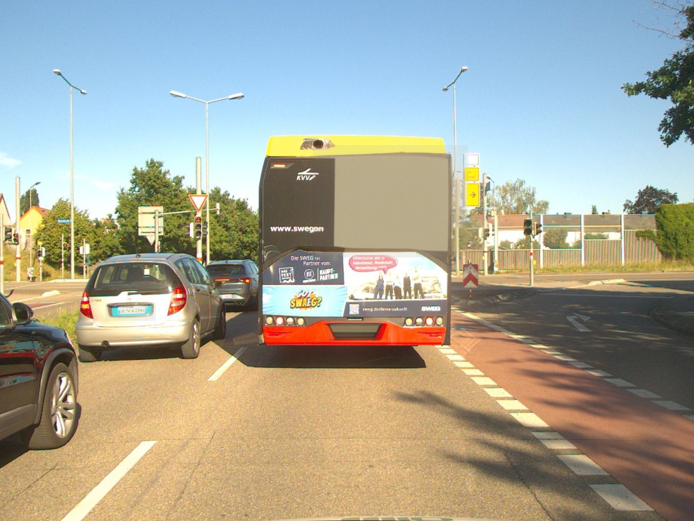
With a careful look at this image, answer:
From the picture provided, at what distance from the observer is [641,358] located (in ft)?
35.5

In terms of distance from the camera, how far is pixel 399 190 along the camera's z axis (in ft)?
29.7

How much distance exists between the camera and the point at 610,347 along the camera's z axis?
12125 millimetres

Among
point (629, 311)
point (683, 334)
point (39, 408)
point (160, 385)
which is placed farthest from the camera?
point (629, 311)

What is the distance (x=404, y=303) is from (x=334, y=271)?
3.21ft

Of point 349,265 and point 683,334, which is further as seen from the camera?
point 683,334

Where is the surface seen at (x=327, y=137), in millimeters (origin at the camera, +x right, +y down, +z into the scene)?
(-251, -1518, 9106)

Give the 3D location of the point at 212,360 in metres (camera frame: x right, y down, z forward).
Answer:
(-2.02, 1.43, 10.54)

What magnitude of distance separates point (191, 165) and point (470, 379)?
902 inches

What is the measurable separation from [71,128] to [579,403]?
143ft

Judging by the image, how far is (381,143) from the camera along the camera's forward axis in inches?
358

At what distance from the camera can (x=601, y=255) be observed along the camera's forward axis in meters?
65.3

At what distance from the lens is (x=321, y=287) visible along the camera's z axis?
9043 millimetres

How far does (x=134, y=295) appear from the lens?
10422 mm

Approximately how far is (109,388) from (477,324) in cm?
950

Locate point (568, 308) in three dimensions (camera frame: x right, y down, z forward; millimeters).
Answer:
(6619, 1366, 20804)

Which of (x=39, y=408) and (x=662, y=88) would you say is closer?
(x=39, y=408)

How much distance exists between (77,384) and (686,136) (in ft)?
44.2

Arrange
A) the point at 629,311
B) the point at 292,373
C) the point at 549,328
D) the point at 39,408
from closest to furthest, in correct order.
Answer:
the point at 39,408, the point at 292,373, the point at 549,328, the point at 629,311

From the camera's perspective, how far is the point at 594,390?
8.22 meters

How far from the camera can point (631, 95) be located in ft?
47.5

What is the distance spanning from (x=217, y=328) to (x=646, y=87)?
9902 millimetres

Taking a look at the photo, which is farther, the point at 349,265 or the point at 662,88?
the point at 662,88
